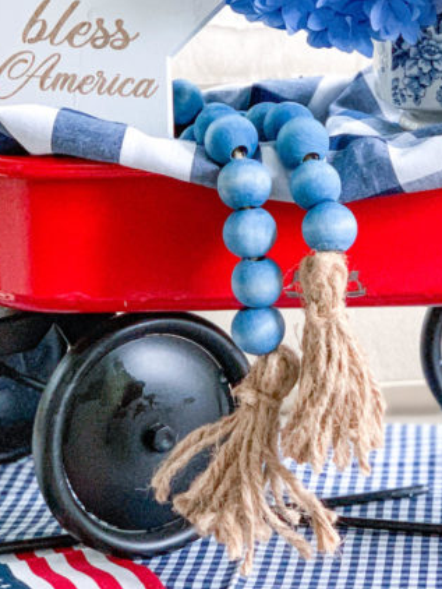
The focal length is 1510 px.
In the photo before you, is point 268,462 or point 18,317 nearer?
point 268,462

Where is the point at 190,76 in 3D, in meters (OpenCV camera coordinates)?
(-0.02, -0.17, 1.14)

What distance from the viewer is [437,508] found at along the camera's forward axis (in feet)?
3.52

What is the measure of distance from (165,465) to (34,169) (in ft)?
0.58

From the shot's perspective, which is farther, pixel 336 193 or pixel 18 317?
pixel 18 317

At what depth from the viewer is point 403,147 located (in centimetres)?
83

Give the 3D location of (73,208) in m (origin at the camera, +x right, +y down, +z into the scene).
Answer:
(-0.08, -0.05, 0.86)

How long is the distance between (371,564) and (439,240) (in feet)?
0.76

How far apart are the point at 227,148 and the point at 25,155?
0.42 feet

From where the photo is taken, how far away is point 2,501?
1108mm

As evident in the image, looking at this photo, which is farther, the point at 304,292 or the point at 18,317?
the point at 18,317

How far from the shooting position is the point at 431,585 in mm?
937

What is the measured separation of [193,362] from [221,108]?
0.17 metres

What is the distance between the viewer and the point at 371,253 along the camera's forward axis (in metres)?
0.87

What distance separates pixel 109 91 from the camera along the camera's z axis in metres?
0.87

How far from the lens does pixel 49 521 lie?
1.07 metres

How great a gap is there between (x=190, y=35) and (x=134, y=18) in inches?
1.3

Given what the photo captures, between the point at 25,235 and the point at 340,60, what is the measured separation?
0.38m

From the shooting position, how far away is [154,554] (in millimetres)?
950

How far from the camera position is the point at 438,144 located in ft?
2.67

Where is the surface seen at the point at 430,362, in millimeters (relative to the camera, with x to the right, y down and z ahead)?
(155, 50, 1119)
